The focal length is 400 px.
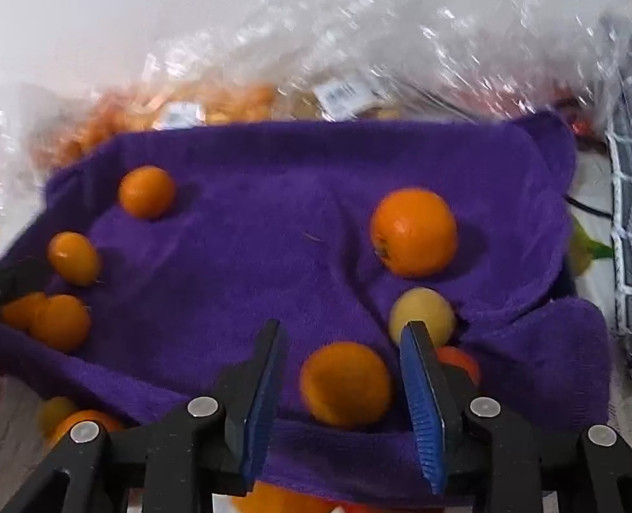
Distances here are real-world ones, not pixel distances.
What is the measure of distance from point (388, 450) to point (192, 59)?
1.269 ft

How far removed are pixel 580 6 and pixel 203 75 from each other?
339mm

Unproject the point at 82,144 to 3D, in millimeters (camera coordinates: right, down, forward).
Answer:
(-253, -115, 361)

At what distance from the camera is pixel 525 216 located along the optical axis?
0.191 m

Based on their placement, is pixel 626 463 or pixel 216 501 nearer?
pixel 626 463

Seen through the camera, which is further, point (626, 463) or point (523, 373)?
point (523, 373)

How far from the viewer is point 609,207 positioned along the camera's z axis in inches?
8.13

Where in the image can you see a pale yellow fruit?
(423, 314)

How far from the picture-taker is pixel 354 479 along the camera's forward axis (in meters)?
0.115

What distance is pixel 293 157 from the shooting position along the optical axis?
0.905 ft

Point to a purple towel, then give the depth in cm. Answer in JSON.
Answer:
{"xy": [271, 211], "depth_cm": 25.1}

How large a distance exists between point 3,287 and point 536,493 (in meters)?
0.220

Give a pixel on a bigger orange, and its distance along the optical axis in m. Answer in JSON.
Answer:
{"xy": [413, 230], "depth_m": 0.171}

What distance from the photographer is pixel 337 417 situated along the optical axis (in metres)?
0.131

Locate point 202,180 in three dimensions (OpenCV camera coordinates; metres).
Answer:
(-0.087, -0.057, 0.291)

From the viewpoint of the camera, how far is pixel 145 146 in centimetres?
30.4

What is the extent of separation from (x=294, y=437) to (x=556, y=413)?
3.44 inches

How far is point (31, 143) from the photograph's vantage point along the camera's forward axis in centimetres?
32.5

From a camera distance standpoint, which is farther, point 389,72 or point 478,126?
point 389,72

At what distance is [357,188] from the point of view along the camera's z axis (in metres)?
0.251
